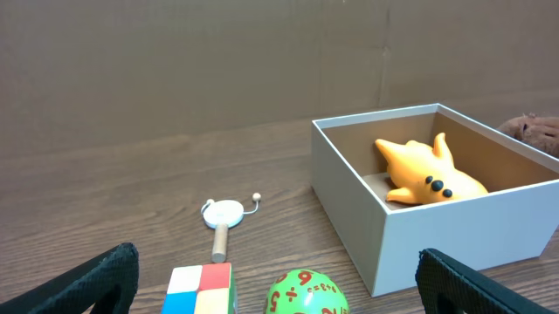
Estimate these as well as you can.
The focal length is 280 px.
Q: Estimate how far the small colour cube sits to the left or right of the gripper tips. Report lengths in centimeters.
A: It comes to 6.2 cm to the left.
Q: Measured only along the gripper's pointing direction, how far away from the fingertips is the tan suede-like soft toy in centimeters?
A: Something like 24.0 cm.
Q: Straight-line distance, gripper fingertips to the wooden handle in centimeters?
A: My estimate: 23.6 cm.
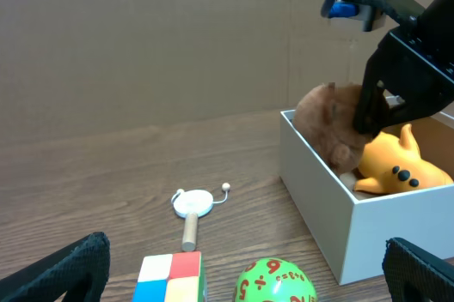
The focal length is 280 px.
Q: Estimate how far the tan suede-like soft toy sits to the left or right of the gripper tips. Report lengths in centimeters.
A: It comes to 8.2 cm to the right.
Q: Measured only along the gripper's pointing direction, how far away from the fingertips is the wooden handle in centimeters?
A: Something like 17.3 cm.
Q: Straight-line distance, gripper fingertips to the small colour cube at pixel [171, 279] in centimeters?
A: My estimate: 15.7 cm.
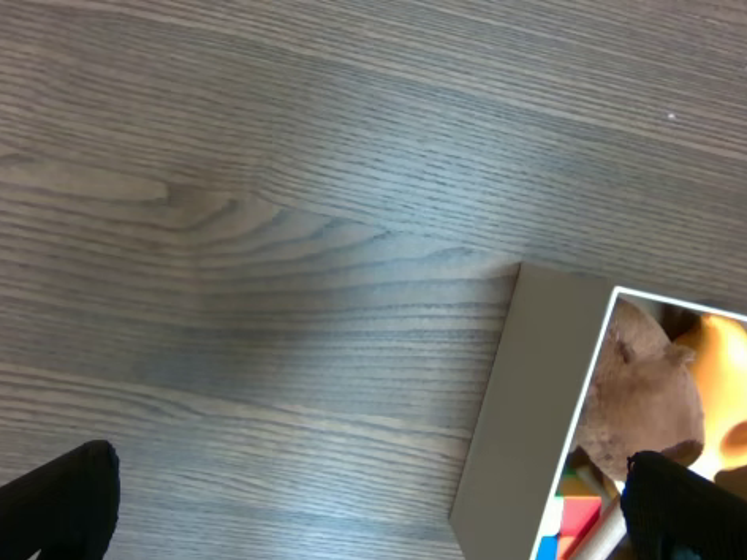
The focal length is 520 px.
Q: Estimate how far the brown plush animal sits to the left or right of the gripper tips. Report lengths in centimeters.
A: It comes to 12.5 cm to the right.
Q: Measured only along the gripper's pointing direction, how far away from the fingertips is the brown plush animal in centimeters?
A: Something like 11.8 cm.
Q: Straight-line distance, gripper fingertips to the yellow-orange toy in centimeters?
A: My estimate: 28.9 cm.
